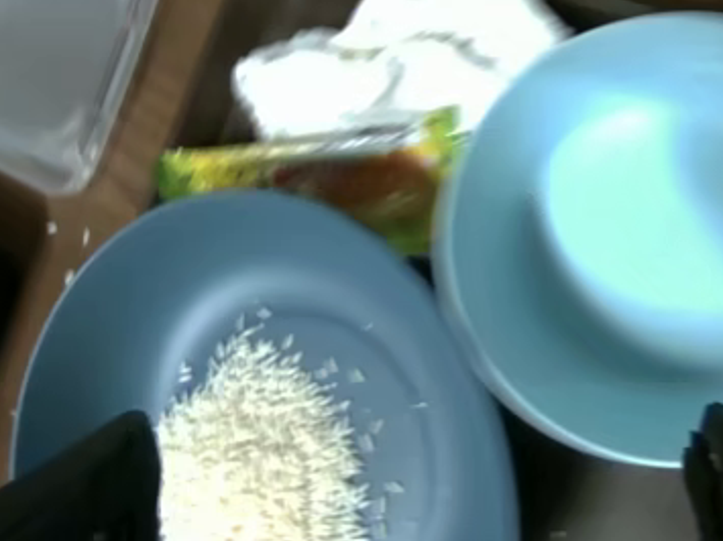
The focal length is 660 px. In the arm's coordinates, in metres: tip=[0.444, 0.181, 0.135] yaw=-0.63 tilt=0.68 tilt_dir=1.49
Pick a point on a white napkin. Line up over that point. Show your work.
White napkin: pixel (453, 25)
Going straight down, the gripper lands at: (549, 396)
Offset right in the image ≈ -0.032 m
Offset up in the image ≈ 0.118 m
Image right, in the arm's axes = (cos(yaw), sin(yaw)) = (cos(-0.63), sin(-0.63)) = (0.808, -0.589)
Image up, in the arm's axes = (-sin(yaw), cos(yaw)) = (0.589, 0.808)
Move = offset right × image right + offset up × image up = -0.032 × (0.808, -0.589) + 0.118 × (0.589, 0.808) = (0.044, 0.114) m
Target = tip + move = (0.444, 0.181) + (0.044, 0.114) = (0.488, 0.295) m
Distance to move = √(0.044² + 0.114²) = 0.122 m
Lined up to begin with (within 0.02 m)? 0.122 ≥ 0.02, so no
